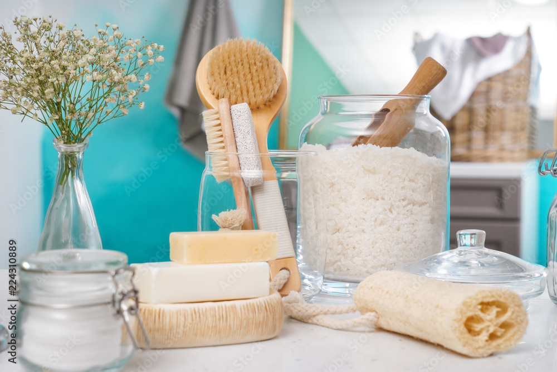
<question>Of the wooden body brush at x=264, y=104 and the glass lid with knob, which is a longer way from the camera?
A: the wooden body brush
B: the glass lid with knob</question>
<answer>A</answer>
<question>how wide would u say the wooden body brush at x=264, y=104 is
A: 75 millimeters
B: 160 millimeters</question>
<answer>A</answer>
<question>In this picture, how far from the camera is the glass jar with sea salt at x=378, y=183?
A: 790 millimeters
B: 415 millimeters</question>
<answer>A</answer>
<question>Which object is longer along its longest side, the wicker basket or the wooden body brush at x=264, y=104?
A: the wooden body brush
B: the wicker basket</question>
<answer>B</answer>
